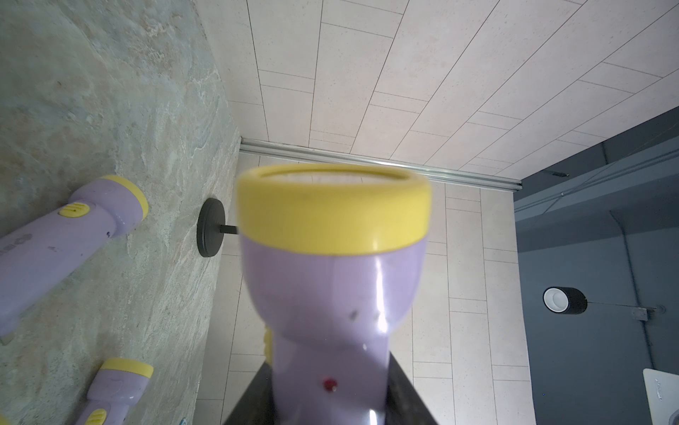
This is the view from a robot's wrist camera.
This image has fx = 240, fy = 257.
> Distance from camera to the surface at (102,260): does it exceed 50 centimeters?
No
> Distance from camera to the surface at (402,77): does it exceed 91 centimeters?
No
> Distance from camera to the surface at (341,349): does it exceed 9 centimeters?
No
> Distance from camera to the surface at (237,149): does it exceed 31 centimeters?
Yes
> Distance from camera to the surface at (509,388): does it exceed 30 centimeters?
Yes
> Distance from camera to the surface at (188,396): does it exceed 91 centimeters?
No
